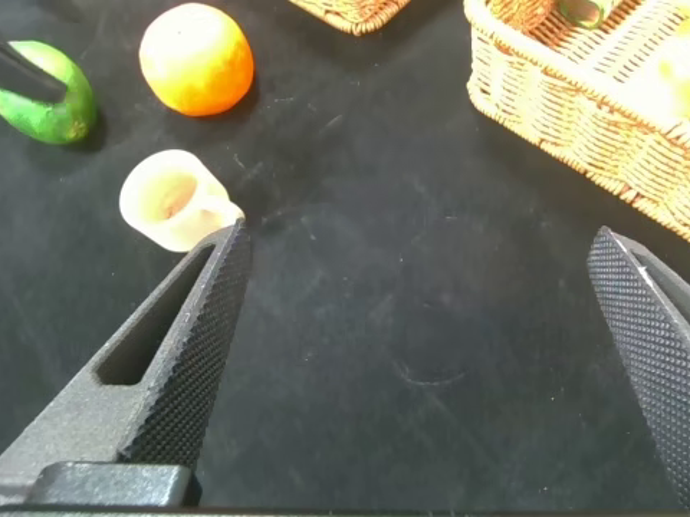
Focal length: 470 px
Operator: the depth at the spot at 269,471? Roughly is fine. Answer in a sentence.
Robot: The scene depth at the spot at 269,471 is 25 cm.
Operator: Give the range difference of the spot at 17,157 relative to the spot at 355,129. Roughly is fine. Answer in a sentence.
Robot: Subtracting the depth of the spot at 355,129 from that of the spot at 17,157 gives 8 cm.
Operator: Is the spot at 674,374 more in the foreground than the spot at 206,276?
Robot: yes
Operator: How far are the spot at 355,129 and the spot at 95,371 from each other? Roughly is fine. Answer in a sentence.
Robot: Measured point to point, the spot at 355,129 and the spot at 95,371 are 26 cm apart.
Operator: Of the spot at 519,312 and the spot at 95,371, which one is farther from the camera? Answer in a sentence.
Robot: Comparing the spot at 519,312 and the spot at 95,371, the more distant object is the spot at 519,312.
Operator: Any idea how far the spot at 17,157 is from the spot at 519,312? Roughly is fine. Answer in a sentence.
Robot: The actual distance between the spot at 17,157 and the spot at 519,312 is close to 39 cm.
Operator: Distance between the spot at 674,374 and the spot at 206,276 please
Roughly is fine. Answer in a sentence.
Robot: In the real scene, the spot at 674,374 and the spot at 206,276 are separated by 10 cm, point to point.
